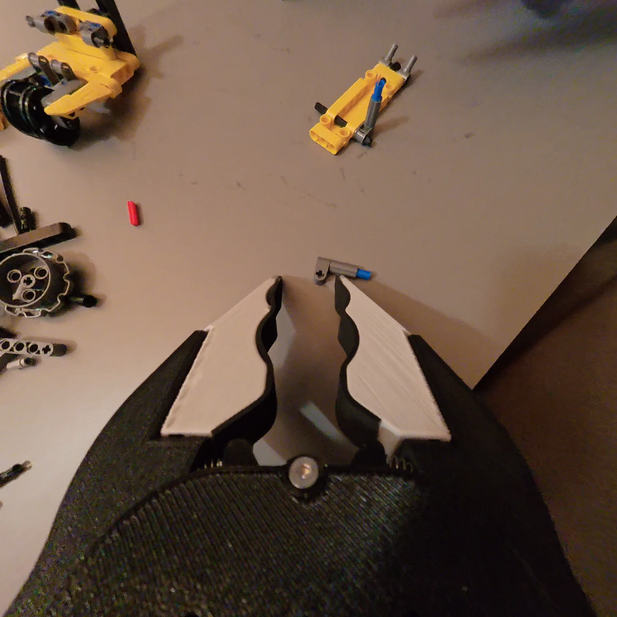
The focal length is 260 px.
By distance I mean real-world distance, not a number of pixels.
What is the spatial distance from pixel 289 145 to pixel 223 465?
186mm

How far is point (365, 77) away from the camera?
0.18 m

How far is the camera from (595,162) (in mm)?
167

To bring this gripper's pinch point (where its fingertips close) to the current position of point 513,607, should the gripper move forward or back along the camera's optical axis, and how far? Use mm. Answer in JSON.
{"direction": "back", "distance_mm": 115}

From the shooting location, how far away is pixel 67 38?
17.1cm

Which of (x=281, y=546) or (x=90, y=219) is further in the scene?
(x=90, y=219)

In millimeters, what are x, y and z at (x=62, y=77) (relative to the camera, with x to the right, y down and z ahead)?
(-158, -148, 166)

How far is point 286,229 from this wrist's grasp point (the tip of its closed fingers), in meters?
0.04

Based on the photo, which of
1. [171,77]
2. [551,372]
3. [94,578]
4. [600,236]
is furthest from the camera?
[171,77]

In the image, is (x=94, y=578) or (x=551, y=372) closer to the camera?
(x=94, y=578)

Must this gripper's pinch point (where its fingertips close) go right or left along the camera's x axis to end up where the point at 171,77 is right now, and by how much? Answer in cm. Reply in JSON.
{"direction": "left", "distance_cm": 9.9}

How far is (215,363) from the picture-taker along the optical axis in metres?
0.08

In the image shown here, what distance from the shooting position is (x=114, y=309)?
6.01 inches

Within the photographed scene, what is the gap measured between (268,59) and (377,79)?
0.08 meters

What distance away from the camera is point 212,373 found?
0.08 m

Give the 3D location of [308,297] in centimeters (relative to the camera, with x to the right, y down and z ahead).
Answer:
(0.0, -0.7, 15.3)

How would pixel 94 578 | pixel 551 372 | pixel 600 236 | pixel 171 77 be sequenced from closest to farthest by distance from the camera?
1. pixel 94 578
2. pixel 551 372
3. pixel 600 236
4. pixel 171 77

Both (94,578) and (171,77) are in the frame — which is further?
(171,77)

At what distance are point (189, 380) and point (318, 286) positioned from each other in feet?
0.31

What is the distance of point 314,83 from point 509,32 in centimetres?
15.0

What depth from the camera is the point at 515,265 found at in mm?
154

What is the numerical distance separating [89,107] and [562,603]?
12.03 inches

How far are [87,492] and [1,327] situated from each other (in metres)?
0.17

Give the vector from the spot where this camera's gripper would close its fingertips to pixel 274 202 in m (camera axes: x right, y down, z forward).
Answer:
(-0.022, -0.054, 0.013)

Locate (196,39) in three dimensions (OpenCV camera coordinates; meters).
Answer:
(-0.084, -0.202, 0.195)

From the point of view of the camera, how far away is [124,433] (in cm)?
6.2

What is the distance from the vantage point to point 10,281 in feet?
0.47
